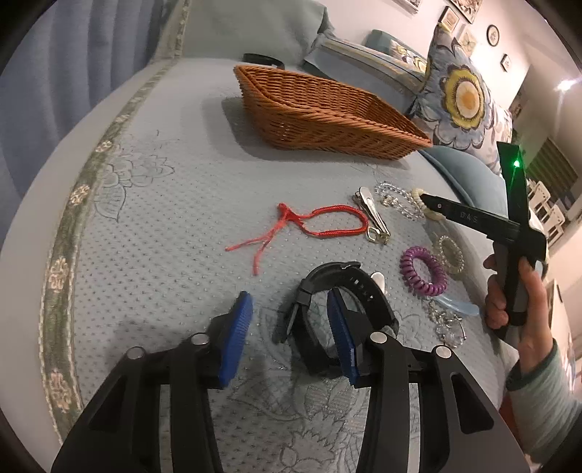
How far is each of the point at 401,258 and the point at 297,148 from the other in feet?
0.537

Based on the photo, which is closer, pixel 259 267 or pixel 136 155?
pixel 259 267

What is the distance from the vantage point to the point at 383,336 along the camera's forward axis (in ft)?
0.247

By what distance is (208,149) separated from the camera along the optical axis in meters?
0.210

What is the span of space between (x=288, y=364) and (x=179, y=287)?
0.080 m

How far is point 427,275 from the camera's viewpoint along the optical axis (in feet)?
0.613

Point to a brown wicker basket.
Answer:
[327,109]

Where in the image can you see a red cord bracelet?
(327, 222)

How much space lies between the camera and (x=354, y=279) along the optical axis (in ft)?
0.459

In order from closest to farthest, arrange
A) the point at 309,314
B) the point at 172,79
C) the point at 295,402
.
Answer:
the point at 295,402
the point at 309,314
the point at 172,79

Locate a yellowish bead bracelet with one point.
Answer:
[451,251]

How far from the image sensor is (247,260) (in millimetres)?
147

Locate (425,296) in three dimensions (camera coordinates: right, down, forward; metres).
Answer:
(0.122, 0.050, 0.172)

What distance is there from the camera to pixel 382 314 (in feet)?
0.404

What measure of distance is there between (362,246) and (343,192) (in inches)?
2.58

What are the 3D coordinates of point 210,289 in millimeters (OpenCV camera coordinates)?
(-49, 29, 128)

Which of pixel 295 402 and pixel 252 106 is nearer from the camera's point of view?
pixel 295 402

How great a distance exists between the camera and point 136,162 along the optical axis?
0.580 ft

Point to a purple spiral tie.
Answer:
(422, 269)

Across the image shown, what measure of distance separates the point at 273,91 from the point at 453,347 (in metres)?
0.410

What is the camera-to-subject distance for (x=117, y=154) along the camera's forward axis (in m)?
0.179

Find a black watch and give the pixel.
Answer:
(342, 287)

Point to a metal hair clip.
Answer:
(371, 215)
